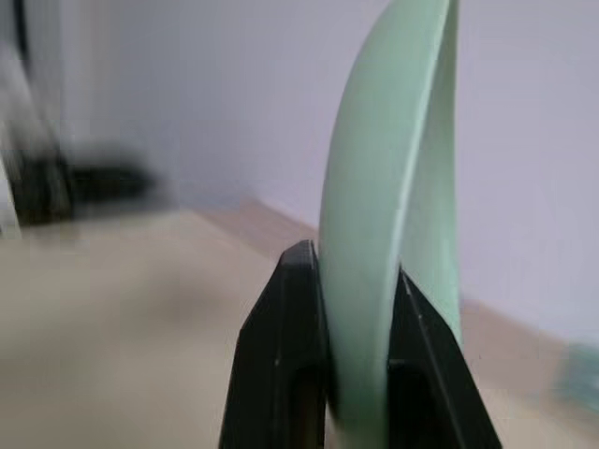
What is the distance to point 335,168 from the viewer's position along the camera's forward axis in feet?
0.221

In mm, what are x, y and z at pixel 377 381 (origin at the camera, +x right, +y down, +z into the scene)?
(13, 25, 59)

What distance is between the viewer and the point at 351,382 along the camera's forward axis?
2.42 inches

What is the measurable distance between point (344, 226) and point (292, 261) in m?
0.017

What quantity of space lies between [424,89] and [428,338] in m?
0.040

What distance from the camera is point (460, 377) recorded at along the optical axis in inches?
2.18

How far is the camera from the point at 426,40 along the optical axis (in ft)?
0.202

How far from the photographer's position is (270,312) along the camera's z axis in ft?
0.206

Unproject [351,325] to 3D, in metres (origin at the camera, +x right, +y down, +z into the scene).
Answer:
(0.009, 0.017, 0.061)

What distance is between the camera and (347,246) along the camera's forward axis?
0.062 m

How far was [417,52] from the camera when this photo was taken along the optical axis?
6.2cm

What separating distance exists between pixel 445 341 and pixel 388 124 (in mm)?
37

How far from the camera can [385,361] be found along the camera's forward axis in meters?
0.058

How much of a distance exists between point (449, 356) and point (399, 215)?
0.077ft

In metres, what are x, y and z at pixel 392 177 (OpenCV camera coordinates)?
(0.016, -0.007, 0.059)

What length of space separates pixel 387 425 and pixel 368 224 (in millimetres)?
32

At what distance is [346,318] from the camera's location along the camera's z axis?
62 mm
